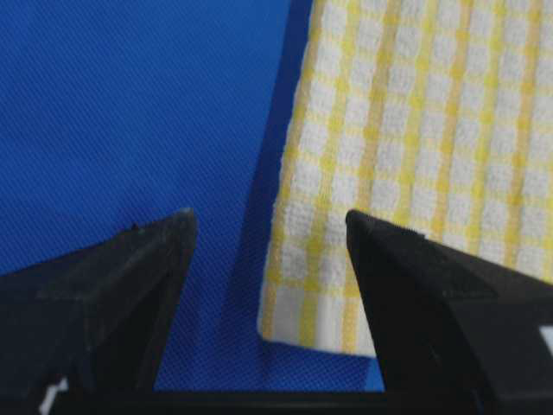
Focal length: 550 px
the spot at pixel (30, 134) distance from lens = 17.4cm
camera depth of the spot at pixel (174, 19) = 18.2cm
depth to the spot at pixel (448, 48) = 19.0cm
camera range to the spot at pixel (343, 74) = 18.1cm
